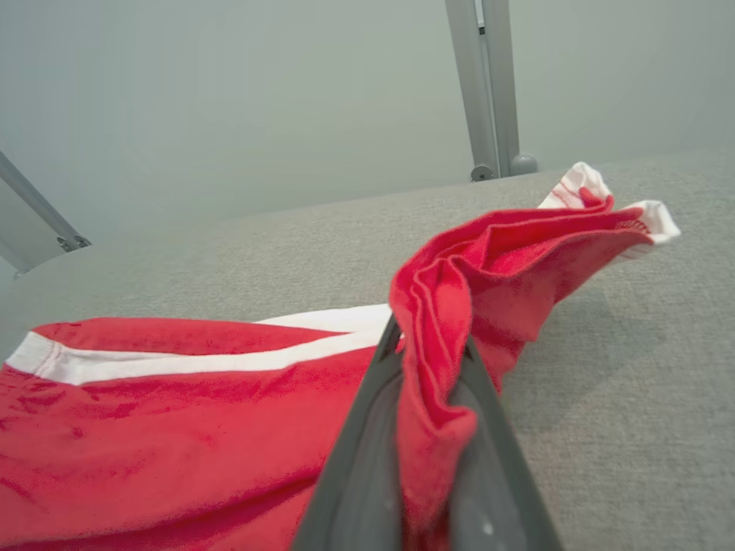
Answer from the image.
If you measured straight from point (539, 64) to point (543, 358) with a ruler, what would you get? (in cm) Answer in a sentence.
They're about 47.2 centimetres apart.
What's the spatial distance between point (648, 364) and point (709, 490)? (in cm) Tell me briefly.
About 5.0 centimetres apart.
Less than 5 centimetres between the lens and point (706, 514)?
no
Do you think point (543, 358) or point (539, 64) is closer to the camera? Tell me briefly.
Going with point (543, 358).
